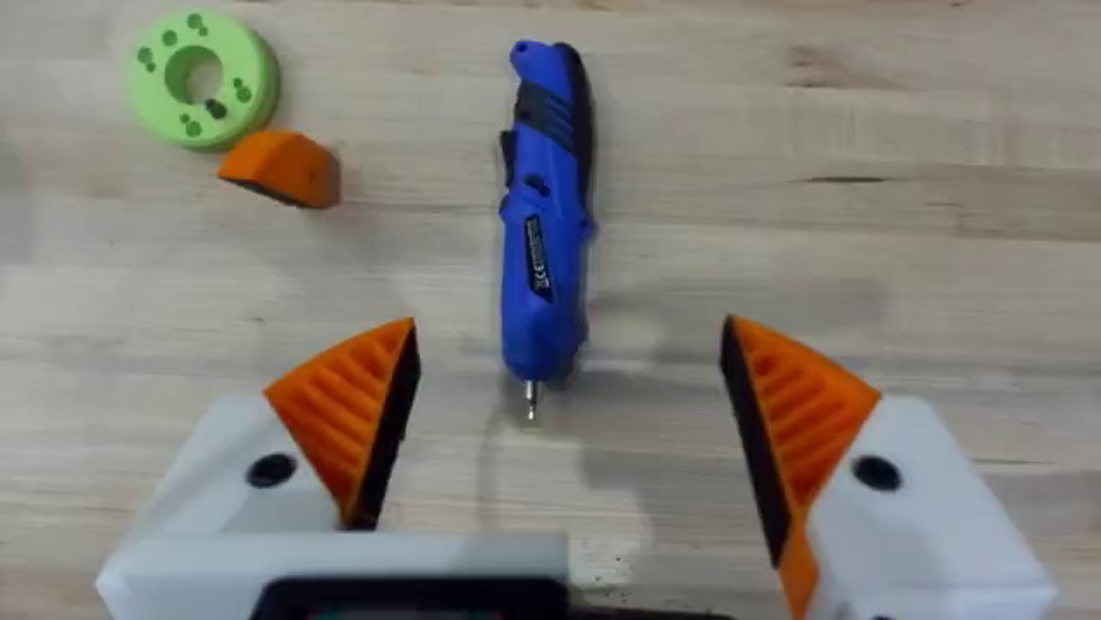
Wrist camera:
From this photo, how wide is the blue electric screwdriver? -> 5.1 centimeters
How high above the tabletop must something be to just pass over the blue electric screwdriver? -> 4.4 centimeters
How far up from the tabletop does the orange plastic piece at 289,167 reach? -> 8.6 centimeters
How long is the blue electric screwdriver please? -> 19.7 centimeters
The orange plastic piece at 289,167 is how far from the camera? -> 35.6 centimeters
